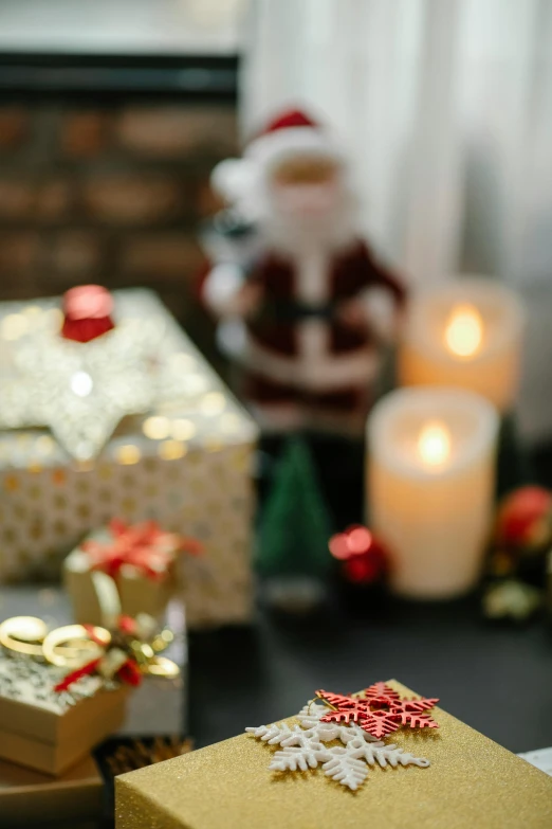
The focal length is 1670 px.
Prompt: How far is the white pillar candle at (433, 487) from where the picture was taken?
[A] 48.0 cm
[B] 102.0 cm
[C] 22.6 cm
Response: B

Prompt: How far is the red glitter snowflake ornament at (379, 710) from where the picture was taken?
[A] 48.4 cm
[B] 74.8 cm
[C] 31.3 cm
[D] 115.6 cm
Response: B

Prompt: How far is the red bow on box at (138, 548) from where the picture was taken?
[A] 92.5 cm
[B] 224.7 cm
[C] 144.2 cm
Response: A

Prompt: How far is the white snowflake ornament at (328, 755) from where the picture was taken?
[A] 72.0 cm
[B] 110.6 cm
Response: A

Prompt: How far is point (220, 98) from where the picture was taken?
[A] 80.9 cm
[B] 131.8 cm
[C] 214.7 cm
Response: B

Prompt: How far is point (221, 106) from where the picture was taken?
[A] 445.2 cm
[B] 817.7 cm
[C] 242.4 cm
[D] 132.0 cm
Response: D

